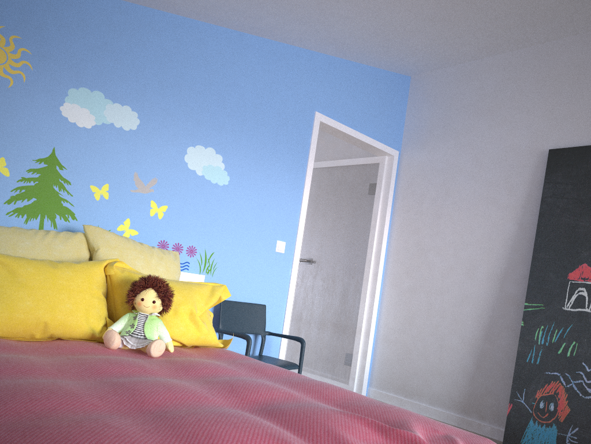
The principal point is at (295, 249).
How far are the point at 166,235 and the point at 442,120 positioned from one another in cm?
252

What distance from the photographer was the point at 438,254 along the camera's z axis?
13.3 ft

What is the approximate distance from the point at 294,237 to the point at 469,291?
1373mm

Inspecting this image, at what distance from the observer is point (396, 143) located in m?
4.46

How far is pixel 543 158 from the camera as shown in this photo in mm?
3567

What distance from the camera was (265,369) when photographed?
6.80ft

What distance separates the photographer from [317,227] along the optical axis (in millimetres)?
4905

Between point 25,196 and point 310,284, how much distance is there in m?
2.82

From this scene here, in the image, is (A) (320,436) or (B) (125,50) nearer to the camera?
(A) (320,436)

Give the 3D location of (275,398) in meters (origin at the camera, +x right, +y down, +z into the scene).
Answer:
(-0.06, 0.46, 1.57)

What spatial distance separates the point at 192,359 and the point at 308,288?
9.50 ft

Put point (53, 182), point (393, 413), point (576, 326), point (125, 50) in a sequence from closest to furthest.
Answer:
point (393, 413) → point (53, 182) → point (125, 50) → point (576, 326)

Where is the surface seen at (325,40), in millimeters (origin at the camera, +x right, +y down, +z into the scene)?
(210, -1447, 3538)

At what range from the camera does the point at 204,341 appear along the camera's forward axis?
2379mm

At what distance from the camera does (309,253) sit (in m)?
4.92

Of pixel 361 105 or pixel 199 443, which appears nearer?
pixel 199 443

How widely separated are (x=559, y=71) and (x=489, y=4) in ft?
3.18

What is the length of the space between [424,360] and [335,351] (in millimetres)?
838

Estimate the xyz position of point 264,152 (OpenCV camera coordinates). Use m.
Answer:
(-0.21, -0.67, 3.49)

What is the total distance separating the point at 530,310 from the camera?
10.9 feet

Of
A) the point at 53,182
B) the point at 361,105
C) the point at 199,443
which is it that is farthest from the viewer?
the point at 361,105

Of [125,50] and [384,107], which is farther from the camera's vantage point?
[384,107]

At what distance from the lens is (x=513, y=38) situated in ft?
11.7
